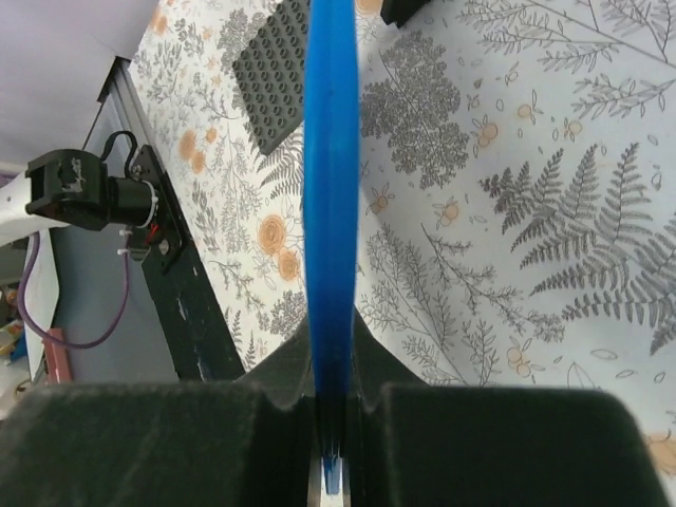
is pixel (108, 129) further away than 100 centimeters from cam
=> No
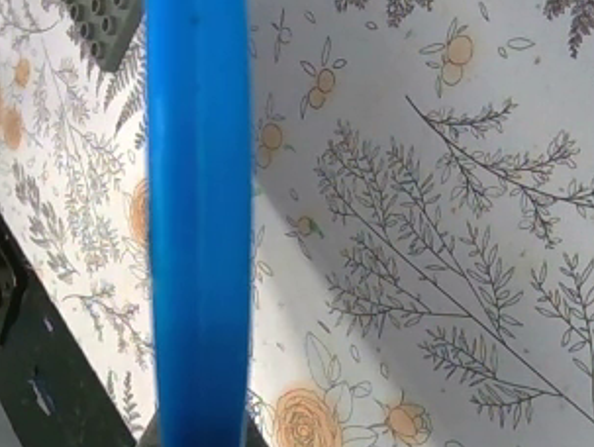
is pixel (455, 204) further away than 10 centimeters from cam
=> Yes
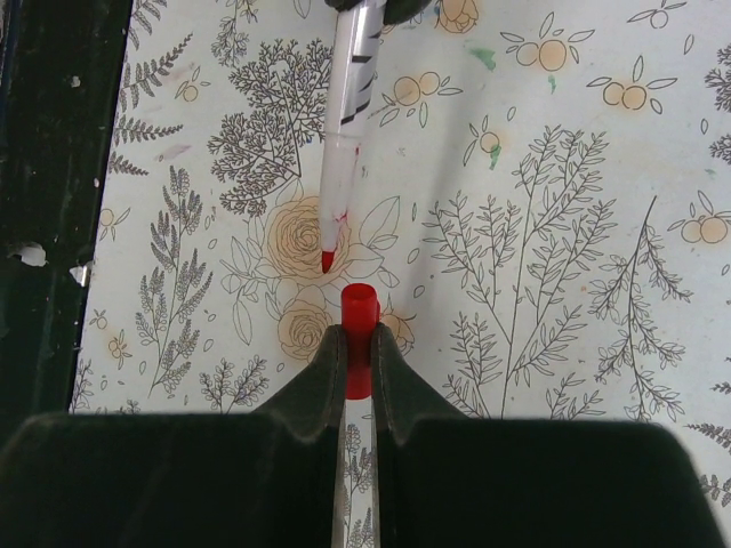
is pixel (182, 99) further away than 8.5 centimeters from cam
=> Yes
